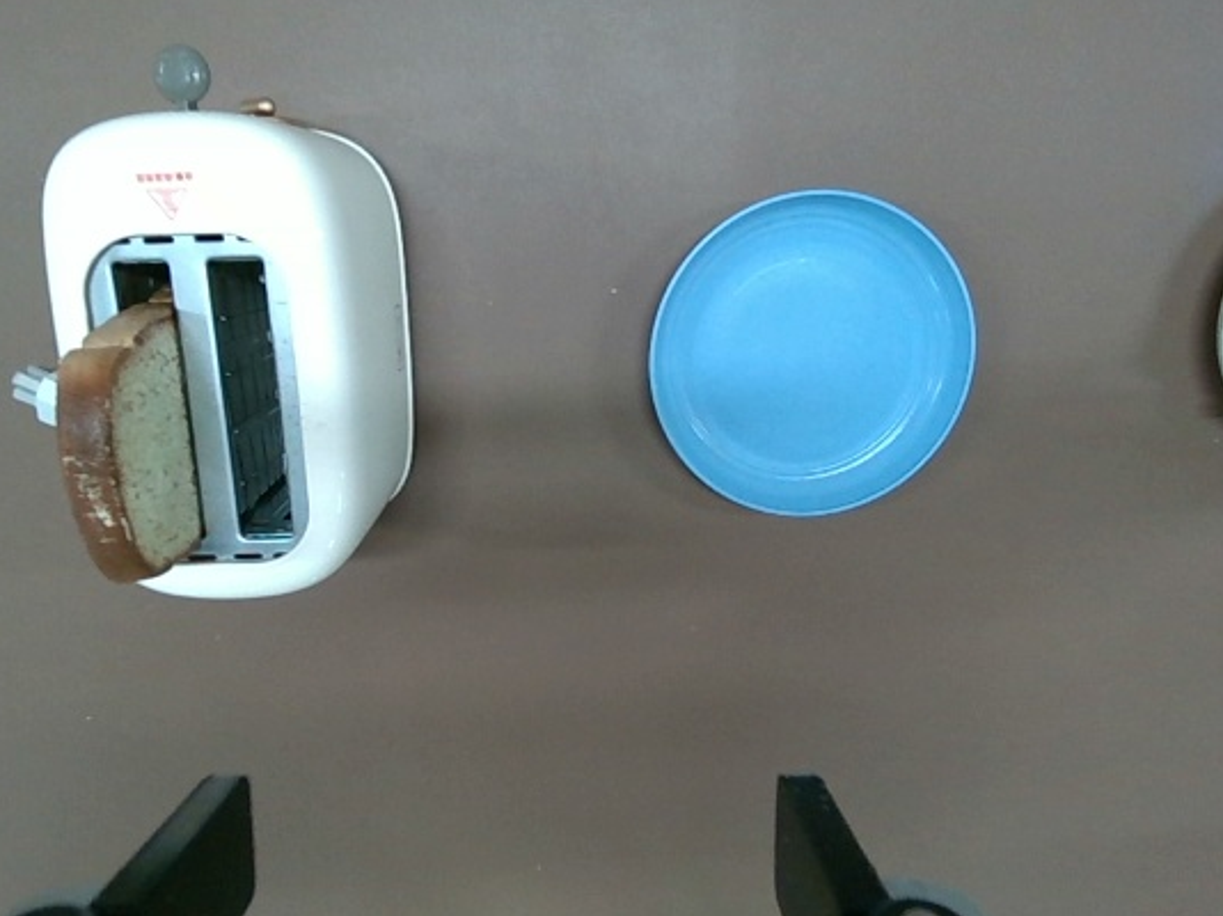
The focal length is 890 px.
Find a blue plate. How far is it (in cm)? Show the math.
Position in the image: (811, 333)
Edges: (651, 352), (974, 352)
Apparent size = 974 − 651 = 323 px
Actual size ≈ 19.7 cm
Depth = focal length × actual size / apparent size = 890 × 19.7 / 323 = 54.3 cm
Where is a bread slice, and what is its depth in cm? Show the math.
Position in the image: (124, 438)
Edges: (109, 320), (143, 577)
Apparent size = √((143 − 109)² + (577 − 320)²) = 259 px
Actual size ≈ 10.6 cm
Depth = focal length × actual size / apparent size = 890 × 10.6 / 259 = 36.4 cm
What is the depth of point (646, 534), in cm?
58.8
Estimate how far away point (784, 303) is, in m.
0.546
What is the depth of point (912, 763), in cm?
63.6
